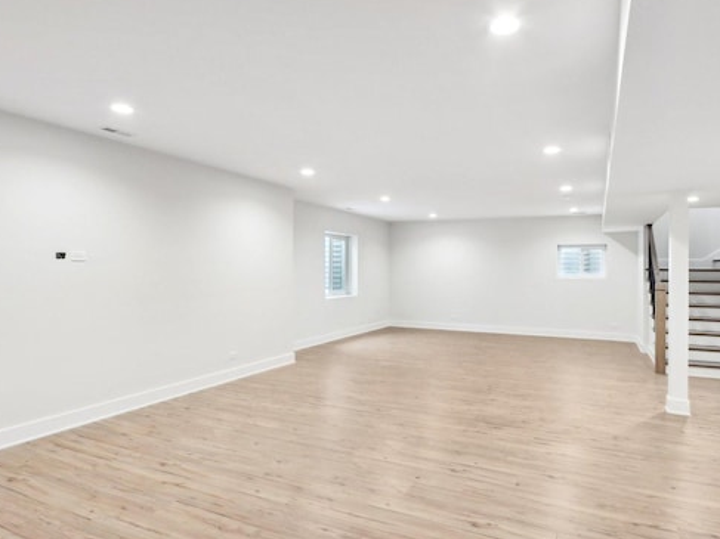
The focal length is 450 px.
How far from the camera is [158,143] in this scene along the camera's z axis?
14.1 ft

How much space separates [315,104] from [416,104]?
688mm

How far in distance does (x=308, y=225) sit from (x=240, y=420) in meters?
4.27

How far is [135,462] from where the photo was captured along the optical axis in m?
3.20

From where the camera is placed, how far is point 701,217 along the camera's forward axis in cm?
828

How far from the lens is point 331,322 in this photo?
334 inches

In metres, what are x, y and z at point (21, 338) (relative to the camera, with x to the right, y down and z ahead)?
(-2.54, 0.52, 3.60)

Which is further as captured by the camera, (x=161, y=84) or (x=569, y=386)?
(x=569, y=386)

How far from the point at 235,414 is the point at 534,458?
260 centimetres

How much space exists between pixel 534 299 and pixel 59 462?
8101mm

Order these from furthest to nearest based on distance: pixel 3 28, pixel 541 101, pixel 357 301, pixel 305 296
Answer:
pixel 357 301
pixel 305 296
pixel 541 101
pixel 3 28

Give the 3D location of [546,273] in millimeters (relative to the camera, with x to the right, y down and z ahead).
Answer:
(3781, 89, 8914)

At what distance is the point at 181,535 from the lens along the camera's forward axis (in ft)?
7.58

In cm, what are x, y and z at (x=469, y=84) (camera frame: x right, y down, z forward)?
(67, -112, 269)

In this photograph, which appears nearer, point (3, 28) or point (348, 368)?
point (3, 28)

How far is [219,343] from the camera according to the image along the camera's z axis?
530 centimetres

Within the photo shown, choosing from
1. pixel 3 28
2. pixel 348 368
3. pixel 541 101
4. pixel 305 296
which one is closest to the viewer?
pixel 3 28

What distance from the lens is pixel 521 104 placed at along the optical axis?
298 centimetres

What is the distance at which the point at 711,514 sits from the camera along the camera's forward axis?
2.31 m

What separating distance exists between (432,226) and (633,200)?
18.2 feet

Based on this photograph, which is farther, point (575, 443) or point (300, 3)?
point (575, 443)

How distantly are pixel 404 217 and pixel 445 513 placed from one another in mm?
7585

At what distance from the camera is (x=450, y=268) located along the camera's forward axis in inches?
387
